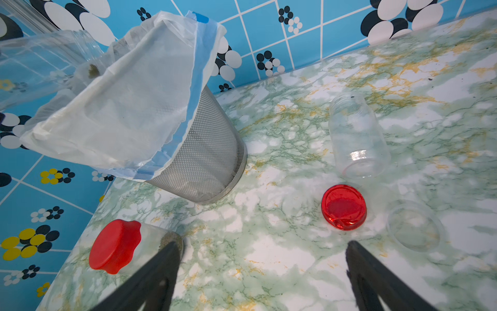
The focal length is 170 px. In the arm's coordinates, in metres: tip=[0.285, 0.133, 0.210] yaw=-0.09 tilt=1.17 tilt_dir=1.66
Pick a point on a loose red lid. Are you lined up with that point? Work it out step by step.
Loose red lid: at (343, 207)
Where the gripper would land if lowered vertically: (315, 280)
Offset right in the image ≈ 0.061 m
Offset up in the image ≈ 0.085 m
Image right, in the arm's axes = (cos(yaw), sin(yaw)) = (cos(-0.09), sin(-0.09)) = (0.996, -0.090)
Image up, in the arm's axes = (-sin(yaw), cos(yaw)) = (0.090, 0.996)
Move = offset right × image right + offset up × image up = 0.061 × (0.996, -0.090) + 0.085 × (0.090, 0.996) = (0.068, 0.079) m
New position = tip + move = (0.285, 0.133) + (0.068, 0.079) = (0.353, 0.212) m
Length of the move = √(0.068² + 0.079²) = 0.104 m
Lined up (within 0.02 m)? 0.104 ≥ 0.02, so no
